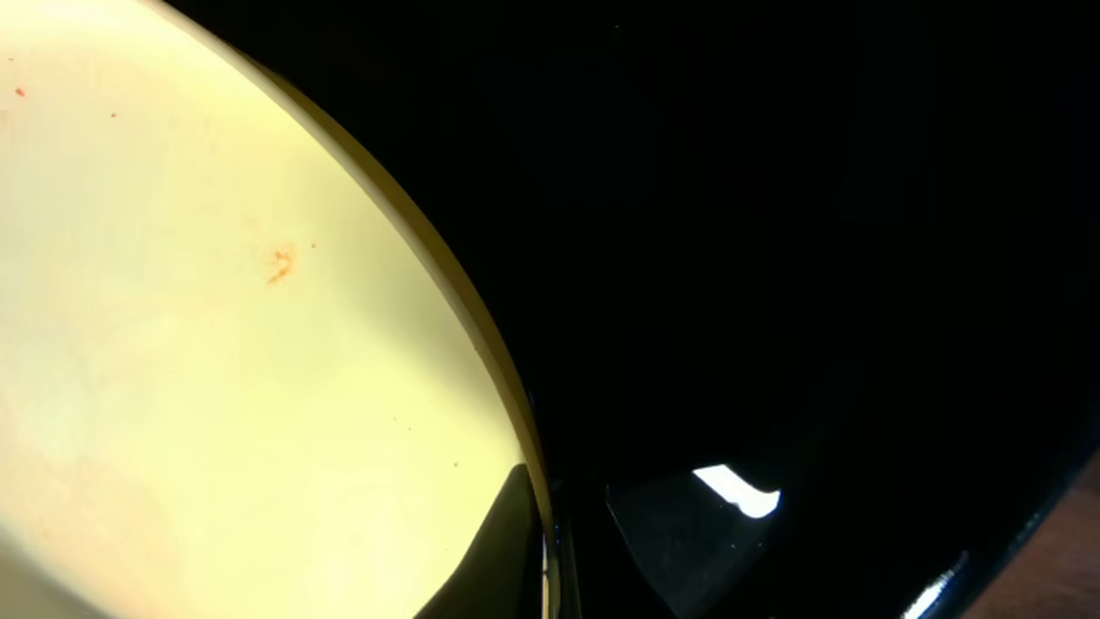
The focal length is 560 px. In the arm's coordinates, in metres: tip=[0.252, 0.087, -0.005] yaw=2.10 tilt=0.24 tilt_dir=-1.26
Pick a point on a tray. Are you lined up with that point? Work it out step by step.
Tray: pixel (825, 243)
Going straight down, the gripper lands at: (547, 502)
Error right in the image ≈ 0.037 m
Error up in the image ≈ 0.049 m
Image right, in the arm's axes = (cos(yaw), sin(yaw)) = (cos(2.10), sin(2.10)) = (-0.505, 0.863)
Image up, in the arm's axes = (-sin(yaw), cos(yaw)) = (-0.863, -0.505)
Move = error right × image right + error up × image up = 0.037 × (-0.505, 0.863) + 0.049 × (-0.863, -0.505) = (-0.061, 0.007) m
New position = tip + move = (0.252, 0.087) + (-0.061, 0.007) = (0.191, 0.094) m
Distance to move = √((-0.061)² + 0.007²) = 0.061 m
Lined up (within 0.02 m)? 0.061 ≥ 0.02, so no
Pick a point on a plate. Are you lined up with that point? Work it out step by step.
Plate: pixel (208, 327)
Going straight down, the gripper lands at: (547, 502)
Error right in the image ≈ -0.064 m
Error up in the image ≈ 0.026 m
Image right, in the arm's axes = (cos(yaw), sin(yaw)) = (cos(2.10), sin(2.10)) = (-0.505, 0.863)
Image up, in the arm's axes = (-sin(yaw), cos(yaw)) = (-0.863, -0.505)
Move = error right × image right + error up × image up = -0.064 × (-0.505, 0.863) + 0.026 × (-0.863, -0.505) = (0.010, -0.068) m
New position = tip + move = (0.252, 0.087) + (0.010, -0.068) = (0.262, 0.019) m
Distance to move = √(0.010² + (-0.068)²) = 0.069 m
Lined up (within 0.02 m)? 0.069 ≥ 0.02, so no
